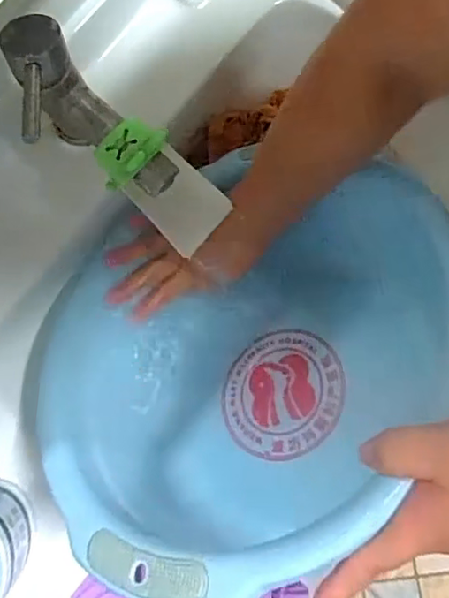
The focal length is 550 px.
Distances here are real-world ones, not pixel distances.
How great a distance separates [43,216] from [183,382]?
209 mm

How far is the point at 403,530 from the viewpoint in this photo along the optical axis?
1.055ft

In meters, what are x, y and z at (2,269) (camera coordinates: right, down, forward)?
(-0.207, -0.035, 0.519)

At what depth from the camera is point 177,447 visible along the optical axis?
55.8cm

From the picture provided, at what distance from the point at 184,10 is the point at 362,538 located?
1.478 ft

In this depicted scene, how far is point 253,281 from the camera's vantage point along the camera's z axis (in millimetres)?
572

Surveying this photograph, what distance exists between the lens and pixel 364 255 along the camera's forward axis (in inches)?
21.21

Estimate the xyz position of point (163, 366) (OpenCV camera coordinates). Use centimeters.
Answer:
(-6.0, 5.3, 57.8)

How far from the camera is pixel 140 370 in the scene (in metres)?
0.573

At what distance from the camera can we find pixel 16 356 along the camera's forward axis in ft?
1.751

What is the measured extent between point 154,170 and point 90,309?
0.204 meters

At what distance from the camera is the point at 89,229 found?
532mm

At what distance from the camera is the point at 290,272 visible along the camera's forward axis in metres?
0.564

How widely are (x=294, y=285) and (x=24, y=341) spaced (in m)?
0.261

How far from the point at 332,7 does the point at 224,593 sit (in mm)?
477

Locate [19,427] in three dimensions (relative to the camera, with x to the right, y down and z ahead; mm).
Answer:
(-180, 100, 527)

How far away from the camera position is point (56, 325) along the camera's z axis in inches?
21.52
